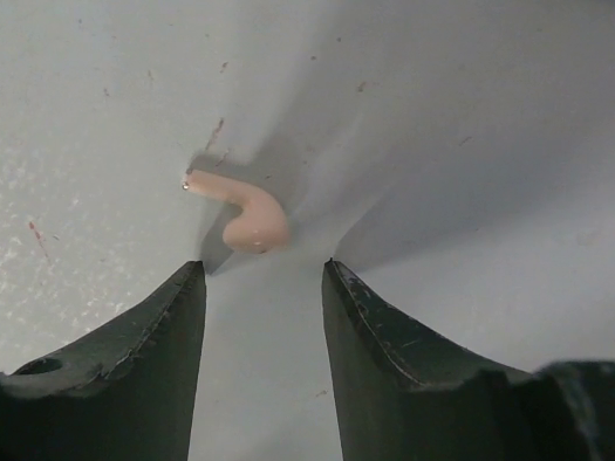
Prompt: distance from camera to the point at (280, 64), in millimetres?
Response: About 117 millimetres

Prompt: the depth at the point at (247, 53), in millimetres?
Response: About 115 millimetres

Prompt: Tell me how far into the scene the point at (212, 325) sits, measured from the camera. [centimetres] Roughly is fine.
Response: About 16 centimetres

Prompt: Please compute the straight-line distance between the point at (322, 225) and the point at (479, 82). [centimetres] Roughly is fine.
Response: About 5 centimetres

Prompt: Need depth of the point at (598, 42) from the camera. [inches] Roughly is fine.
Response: About 5 inches

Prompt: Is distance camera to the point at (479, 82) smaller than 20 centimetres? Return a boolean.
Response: True

